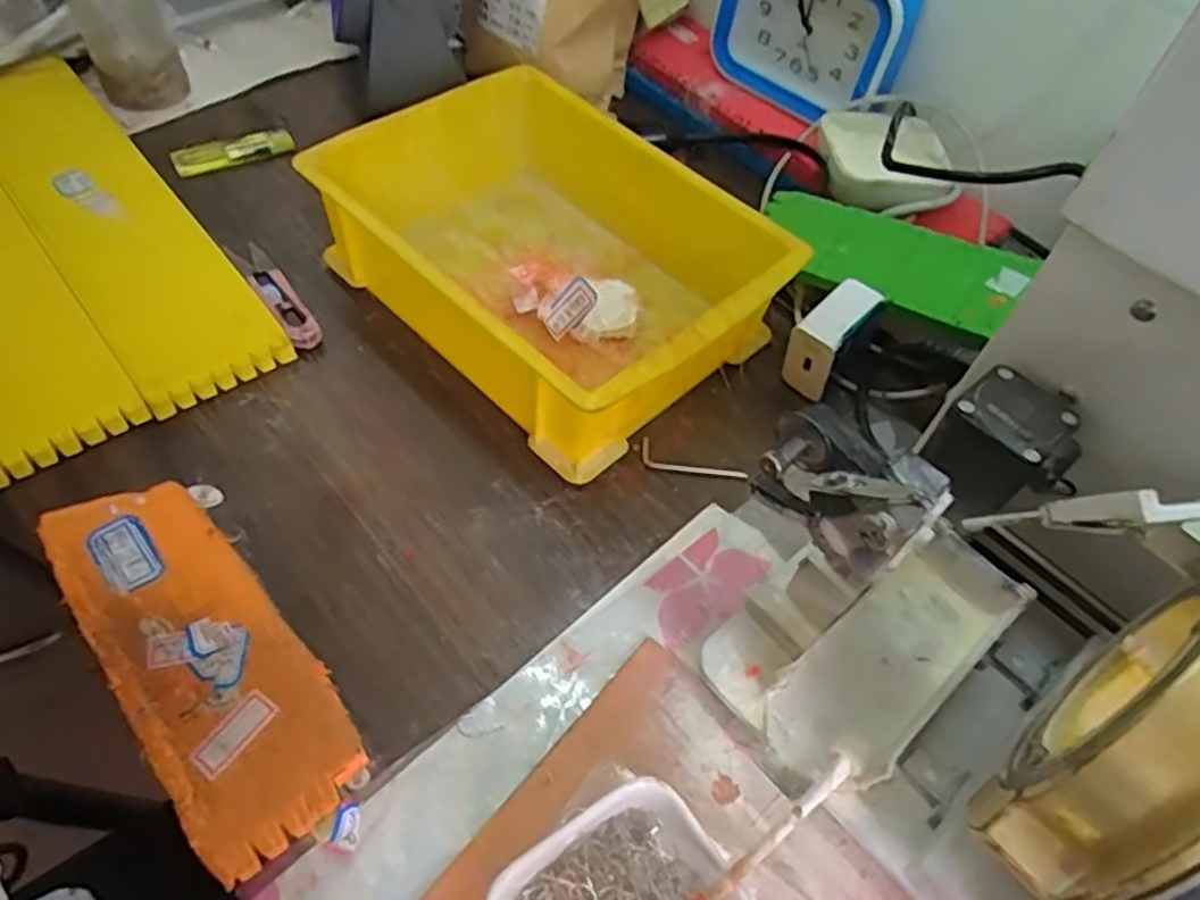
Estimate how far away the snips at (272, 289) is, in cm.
47.1
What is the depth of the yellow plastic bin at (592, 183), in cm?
47.4
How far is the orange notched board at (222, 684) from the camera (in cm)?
34.5
